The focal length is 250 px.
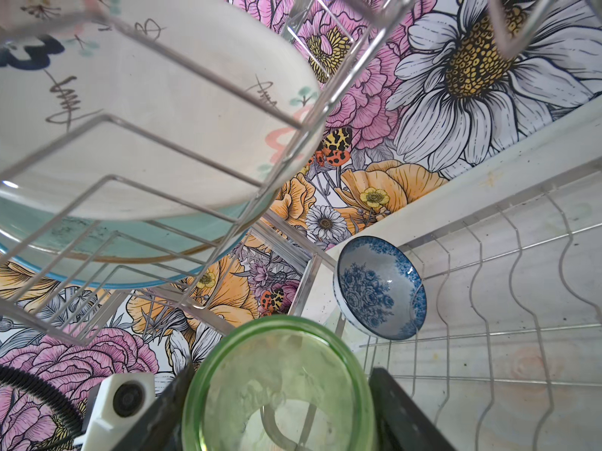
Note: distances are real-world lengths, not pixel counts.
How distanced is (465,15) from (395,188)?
282mm

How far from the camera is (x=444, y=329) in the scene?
0.261 meters

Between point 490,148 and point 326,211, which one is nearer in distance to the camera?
point 490,148

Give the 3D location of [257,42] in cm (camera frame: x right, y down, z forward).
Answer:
(-3.3, -12.3, 18.7)

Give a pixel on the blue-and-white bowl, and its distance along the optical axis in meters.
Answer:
[378, 289], 0.344 meters

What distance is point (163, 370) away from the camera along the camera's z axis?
0.559 m

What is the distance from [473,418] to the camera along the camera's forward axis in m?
0.199

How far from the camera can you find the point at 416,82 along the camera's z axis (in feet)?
1.421

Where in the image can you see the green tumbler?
(277, 391)

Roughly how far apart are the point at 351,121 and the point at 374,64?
98 millimetres

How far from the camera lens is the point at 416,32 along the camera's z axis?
1.289ft

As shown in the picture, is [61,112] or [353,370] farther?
[61,112]

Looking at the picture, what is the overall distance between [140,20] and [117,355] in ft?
2.004

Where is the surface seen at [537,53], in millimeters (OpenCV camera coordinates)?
(307, -210, 368)

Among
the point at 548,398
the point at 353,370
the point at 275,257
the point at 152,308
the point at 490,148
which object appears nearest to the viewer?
the point at 353,370

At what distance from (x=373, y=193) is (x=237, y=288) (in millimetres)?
451

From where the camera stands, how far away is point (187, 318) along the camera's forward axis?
2.065 feet

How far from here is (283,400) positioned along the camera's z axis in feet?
0.251

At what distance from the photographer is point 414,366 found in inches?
10.27
